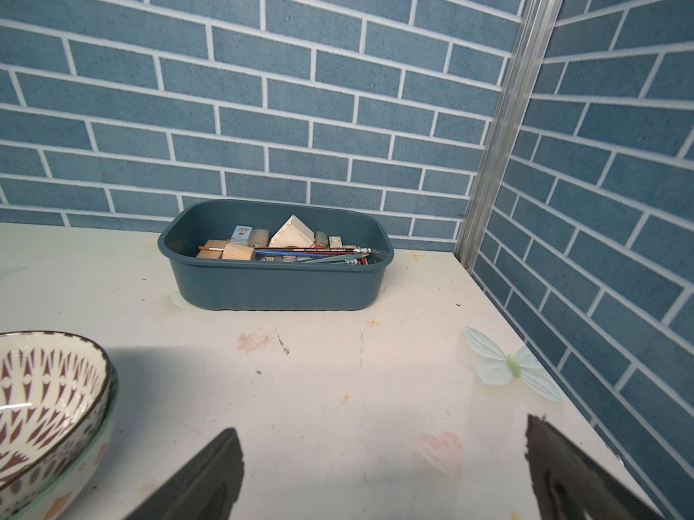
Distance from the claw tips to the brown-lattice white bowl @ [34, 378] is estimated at twenty-four centimetres.
